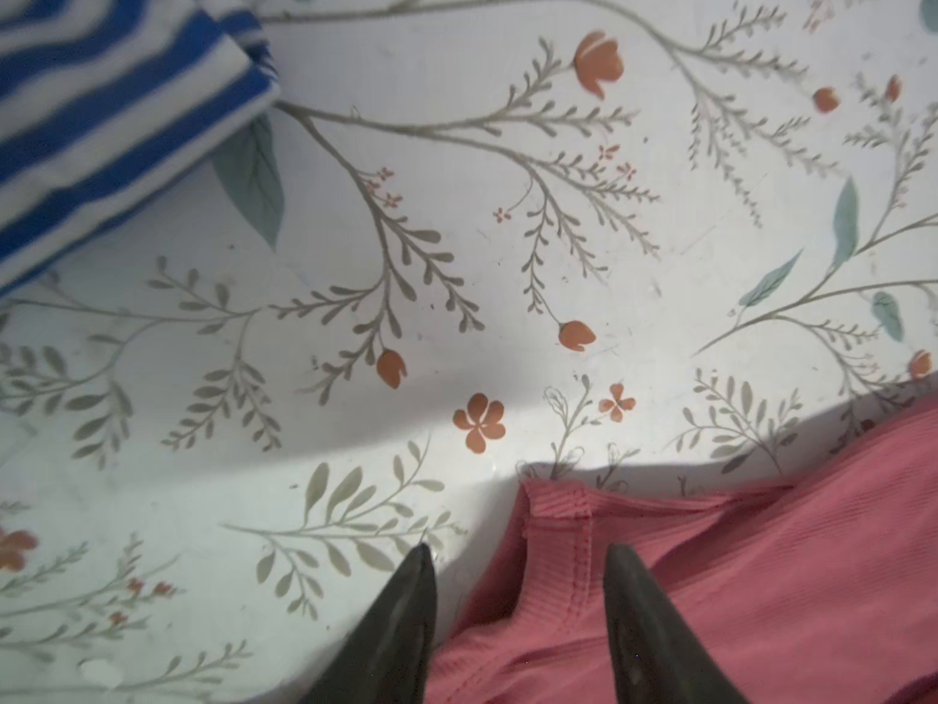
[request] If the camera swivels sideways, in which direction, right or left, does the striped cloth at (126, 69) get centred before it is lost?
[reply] left
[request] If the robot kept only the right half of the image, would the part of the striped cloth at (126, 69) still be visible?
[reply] no
